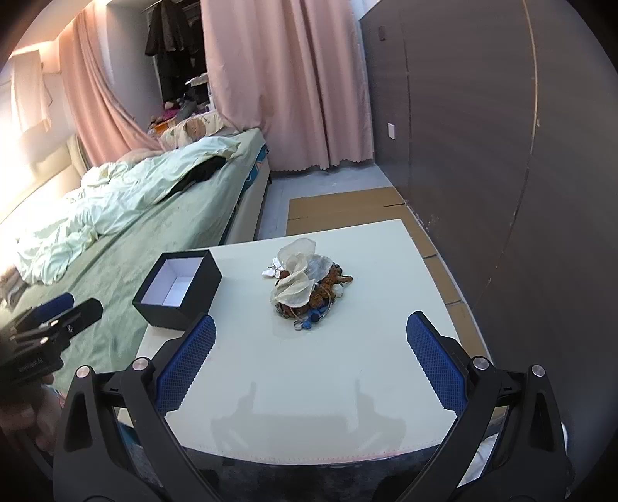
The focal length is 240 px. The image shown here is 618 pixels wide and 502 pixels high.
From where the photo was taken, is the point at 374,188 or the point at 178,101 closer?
the point at 374,188

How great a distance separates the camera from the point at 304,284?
287 mm

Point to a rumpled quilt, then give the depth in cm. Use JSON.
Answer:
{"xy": [128, 205], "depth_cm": 68.9}

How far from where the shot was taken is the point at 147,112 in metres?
1.72

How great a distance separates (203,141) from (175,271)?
728 mm

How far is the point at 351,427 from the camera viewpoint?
18.4 cm

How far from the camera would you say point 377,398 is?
0.20 metres

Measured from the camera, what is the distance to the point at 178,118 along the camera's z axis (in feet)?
5.40

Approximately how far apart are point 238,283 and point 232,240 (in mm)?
469

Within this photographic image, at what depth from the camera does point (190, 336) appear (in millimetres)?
84

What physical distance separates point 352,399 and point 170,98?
2671 mm

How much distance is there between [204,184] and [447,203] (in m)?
0.93

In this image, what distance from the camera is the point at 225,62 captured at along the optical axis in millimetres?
1146

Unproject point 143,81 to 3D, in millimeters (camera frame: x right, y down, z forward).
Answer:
(-1755, -1760, 1564)

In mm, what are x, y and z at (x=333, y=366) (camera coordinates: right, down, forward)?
(28, 134, 244)

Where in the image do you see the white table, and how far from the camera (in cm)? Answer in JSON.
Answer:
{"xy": [309, 367], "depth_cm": 24.7}

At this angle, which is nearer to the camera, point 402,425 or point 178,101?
point 402,425

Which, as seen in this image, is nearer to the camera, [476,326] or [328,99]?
[476,326]

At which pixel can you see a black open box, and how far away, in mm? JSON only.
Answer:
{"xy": [179, 289], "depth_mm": 375}

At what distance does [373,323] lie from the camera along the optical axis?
27.8cm
